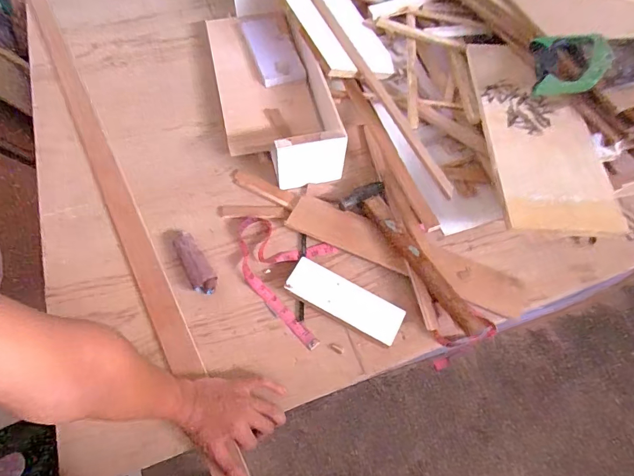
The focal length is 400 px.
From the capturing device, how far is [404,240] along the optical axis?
0.68 m

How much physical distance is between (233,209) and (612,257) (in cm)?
67.3

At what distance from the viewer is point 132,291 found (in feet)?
2.14

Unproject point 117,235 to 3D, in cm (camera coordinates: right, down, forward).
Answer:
(-35.2, -0.5, 70.7)

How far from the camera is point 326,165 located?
727 millimetres

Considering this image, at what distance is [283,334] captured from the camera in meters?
0.63

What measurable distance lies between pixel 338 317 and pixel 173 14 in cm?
82.9

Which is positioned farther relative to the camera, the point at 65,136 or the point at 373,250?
the point at 65,136

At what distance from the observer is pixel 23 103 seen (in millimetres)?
1460

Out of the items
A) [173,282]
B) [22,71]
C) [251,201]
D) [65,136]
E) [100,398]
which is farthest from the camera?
[22,71]

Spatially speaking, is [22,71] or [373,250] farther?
[22,71]

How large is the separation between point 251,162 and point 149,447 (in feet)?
1.62

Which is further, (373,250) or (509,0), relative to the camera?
(509,0)

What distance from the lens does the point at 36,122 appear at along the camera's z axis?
2.614 feet

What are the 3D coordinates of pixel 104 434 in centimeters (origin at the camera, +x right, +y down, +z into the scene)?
(-28.5, 26.4, 53.9)

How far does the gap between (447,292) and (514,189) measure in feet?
0.66

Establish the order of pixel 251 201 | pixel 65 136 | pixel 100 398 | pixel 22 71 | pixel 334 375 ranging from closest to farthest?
pixel 100 398 < pixel 334 375 < pixel 251 201 < pixel 65 136 < pixel 22 71

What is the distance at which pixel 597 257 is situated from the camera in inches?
27.70

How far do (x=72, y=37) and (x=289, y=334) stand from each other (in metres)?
0.87

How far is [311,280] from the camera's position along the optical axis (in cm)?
64.7

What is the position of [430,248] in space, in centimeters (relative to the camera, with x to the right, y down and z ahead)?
(19.8, 1.8, 69.9)

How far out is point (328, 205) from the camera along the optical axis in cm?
72.7

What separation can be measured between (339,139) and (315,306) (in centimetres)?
28.1
